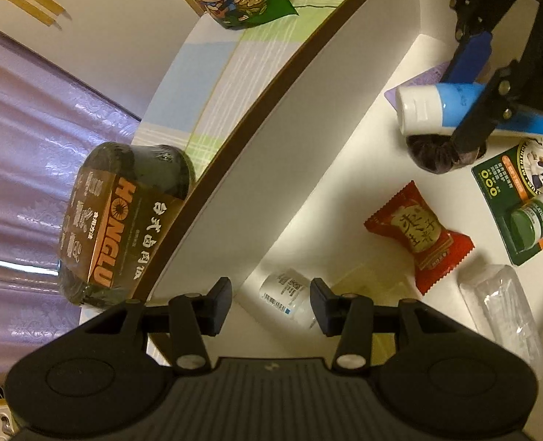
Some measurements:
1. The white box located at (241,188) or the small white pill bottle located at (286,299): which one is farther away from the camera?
The small white pill bottle
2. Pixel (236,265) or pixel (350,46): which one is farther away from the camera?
Pixel (236,265)
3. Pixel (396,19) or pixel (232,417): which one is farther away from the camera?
Pixel (396,19)
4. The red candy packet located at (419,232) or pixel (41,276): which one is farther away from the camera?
Pixel (41,276)
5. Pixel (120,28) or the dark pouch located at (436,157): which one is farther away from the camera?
Pixel (120,28)
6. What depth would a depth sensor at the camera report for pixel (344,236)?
Around 211 mm
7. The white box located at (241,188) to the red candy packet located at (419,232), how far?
Around 118 mm
